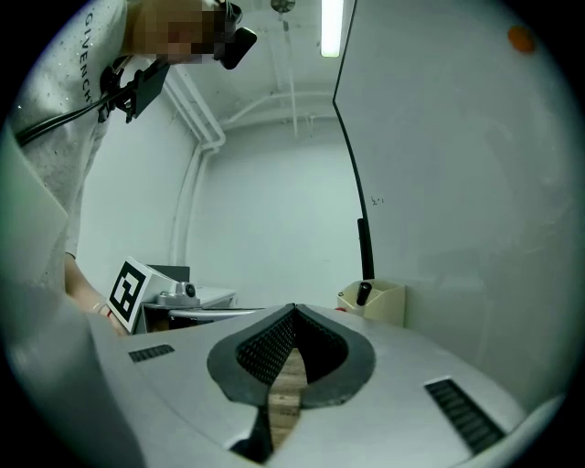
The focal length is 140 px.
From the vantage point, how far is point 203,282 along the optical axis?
5.246ft

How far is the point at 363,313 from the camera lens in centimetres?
19.3

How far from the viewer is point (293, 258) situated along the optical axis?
1608mm

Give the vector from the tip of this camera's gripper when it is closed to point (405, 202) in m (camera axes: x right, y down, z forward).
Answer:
(0.211, -0.109, 0.103)

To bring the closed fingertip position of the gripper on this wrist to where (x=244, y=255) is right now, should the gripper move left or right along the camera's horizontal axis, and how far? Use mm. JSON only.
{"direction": "left", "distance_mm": 598}

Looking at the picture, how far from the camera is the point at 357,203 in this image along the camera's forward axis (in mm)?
1683

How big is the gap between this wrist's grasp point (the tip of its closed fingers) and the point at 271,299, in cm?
163.5

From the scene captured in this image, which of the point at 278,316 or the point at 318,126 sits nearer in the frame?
the point at 278,316

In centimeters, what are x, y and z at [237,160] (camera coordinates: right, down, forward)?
(-86.7, -112.0, 190.4)

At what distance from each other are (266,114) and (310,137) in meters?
0.777

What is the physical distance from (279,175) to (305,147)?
0.622 metres

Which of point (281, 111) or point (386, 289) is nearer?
point (386, 289)

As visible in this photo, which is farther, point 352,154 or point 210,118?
point 210,118

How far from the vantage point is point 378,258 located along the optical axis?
30.2 cm

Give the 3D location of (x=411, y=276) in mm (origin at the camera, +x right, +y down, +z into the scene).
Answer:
(208, 77, 194)

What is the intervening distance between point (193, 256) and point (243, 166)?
1.462 m

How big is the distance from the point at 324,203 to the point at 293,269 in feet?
2.951

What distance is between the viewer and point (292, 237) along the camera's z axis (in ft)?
5.415

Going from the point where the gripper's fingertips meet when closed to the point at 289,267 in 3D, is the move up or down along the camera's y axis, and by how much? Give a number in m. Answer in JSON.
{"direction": "down", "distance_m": 0.351}

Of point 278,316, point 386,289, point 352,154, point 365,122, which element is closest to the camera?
point 278,316

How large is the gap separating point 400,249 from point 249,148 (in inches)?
93.18

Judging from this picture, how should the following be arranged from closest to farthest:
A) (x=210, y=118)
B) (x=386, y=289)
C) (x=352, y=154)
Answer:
(x=386, y=289), (x=352, y=154), (x=210, y=118)

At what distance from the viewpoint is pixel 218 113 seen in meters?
1.649

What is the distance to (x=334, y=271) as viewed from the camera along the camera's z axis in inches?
61.45

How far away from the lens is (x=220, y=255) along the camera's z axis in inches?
65.26

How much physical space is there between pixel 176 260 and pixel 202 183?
1.199 m

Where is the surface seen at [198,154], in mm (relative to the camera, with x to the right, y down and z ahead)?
(-1416, -1169, 1669)
